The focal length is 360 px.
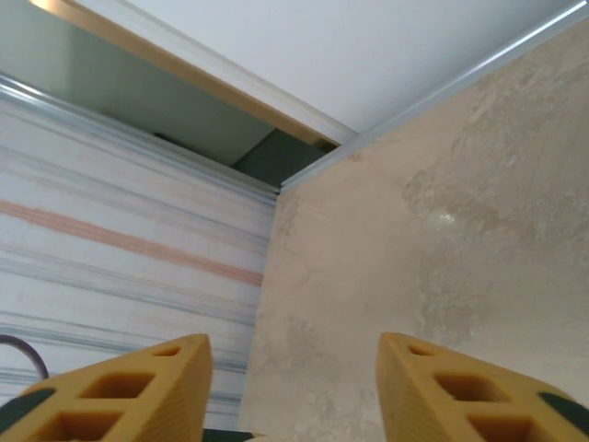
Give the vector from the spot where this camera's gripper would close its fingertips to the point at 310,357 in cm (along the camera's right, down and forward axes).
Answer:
(3.2, 21.8, 56.3)

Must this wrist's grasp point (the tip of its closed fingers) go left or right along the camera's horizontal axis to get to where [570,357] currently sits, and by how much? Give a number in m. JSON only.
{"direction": "right", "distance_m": 0.258}

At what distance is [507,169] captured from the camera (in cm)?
44.9

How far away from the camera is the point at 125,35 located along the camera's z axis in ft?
2.219

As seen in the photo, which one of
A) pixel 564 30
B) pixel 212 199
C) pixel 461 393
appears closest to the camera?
pixel 461 393

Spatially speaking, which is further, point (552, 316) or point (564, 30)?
point (564, 30)

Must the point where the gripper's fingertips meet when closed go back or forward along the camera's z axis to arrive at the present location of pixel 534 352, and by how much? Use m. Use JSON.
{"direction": "forward", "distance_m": 0.266}

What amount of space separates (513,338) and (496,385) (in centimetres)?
38.3

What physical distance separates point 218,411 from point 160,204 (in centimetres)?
51.1

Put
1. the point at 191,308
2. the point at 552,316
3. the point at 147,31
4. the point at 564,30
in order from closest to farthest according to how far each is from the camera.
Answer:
the point at 552,316 → the point at 564,30 → the point at 147,31 → the point at 191,308

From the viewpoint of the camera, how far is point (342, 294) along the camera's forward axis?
2.098ft

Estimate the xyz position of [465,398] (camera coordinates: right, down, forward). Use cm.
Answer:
(3.5, 3.6, 7.2)

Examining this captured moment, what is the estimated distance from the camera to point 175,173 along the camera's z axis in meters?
0.925

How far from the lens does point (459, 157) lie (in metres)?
0.520

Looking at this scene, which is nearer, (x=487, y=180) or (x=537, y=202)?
(x=537, y=202)

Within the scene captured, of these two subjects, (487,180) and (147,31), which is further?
(147,31)

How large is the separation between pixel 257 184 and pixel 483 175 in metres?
0.654

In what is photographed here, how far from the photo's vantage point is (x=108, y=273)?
31.19 inches

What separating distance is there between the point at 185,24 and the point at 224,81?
0.471 ft

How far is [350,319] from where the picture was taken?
23.73 inches

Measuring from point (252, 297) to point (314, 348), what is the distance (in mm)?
340

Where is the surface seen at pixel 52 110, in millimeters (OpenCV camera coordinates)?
(-534, -242, 801)

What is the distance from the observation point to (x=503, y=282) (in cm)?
40.9

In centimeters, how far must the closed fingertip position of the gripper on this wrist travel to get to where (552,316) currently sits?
37.3

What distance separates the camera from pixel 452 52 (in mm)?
618

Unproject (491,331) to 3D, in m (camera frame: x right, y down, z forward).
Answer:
(0.223, 0.126, 0.402)

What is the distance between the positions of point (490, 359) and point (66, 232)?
0.802m
